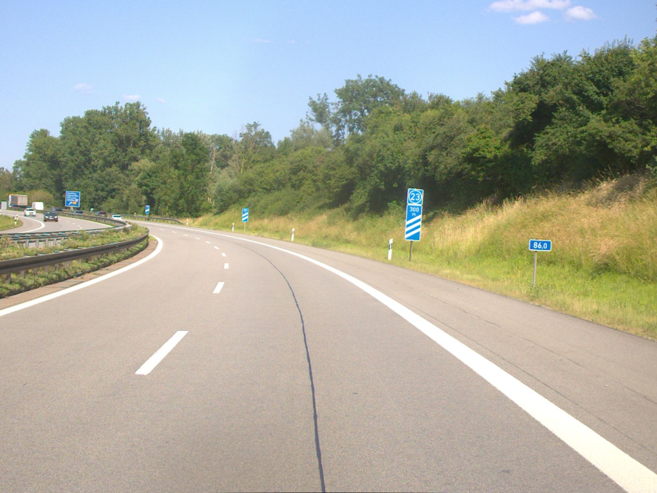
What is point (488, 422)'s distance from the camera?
1098cm

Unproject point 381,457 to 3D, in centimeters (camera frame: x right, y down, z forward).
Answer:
(35, 141, 945)

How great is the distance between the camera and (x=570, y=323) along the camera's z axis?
21.8m

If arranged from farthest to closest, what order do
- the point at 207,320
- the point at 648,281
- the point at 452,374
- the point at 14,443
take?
the point at 648,281
the point at 207,320
the point at 452,374
the point at 14,443

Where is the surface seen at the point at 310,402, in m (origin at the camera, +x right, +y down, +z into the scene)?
(-0.16, 1.35, 12.34)

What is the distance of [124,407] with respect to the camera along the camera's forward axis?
476 inches

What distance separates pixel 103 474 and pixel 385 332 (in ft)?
37.9

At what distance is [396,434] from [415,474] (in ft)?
5.29

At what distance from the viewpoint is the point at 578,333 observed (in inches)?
775

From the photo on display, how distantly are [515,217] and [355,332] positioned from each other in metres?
42.3

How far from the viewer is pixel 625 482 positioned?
8.44 m

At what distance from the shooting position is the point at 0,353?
668 inches

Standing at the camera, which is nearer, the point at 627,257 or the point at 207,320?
the point at 207,320

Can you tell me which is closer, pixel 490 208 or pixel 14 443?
pixel 14 443

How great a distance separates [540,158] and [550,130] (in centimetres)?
230

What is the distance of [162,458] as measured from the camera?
30.6ft

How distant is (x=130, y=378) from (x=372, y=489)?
6471 millimetres

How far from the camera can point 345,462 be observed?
9107 millimetres

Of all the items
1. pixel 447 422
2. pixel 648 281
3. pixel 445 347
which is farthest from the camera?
pixel 648 281

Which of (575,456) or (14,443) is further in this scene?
(14,443)

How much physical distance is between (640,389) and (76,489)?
6.64 metres

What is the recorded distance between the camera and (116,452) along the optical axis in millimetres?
9621

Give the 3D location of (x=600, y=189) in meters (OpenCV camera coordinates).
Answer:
(11.12, -2.32, 57.51)
